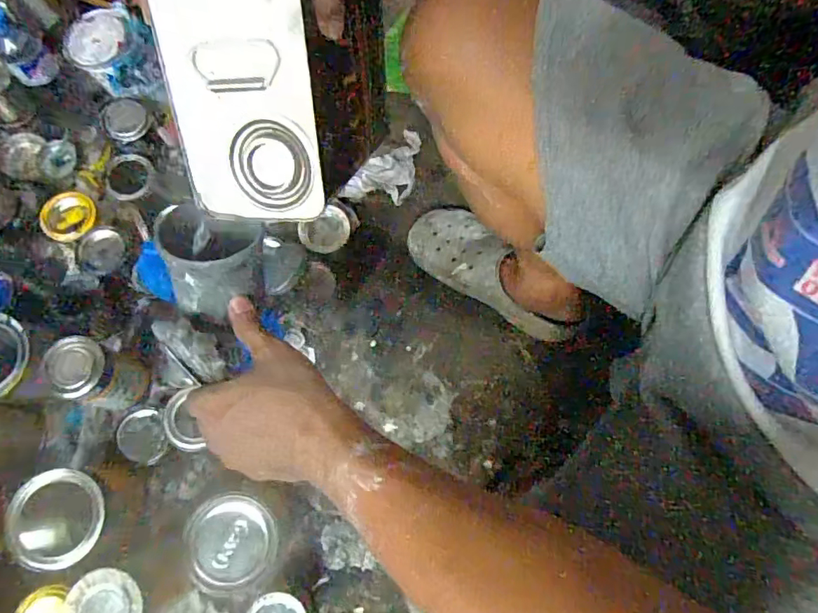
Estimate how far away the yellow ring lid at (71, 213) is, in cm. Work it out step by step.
Endpoints: (38, 216), (97, 216)
Actual size ≈ 8.5 cm
Size in the image = 97 - 38 = 59 px
Focal length ≈ 520 px
Distance = focal length * actual size / size in the image = 520 * 8.5 / 59 = 74.9 cm
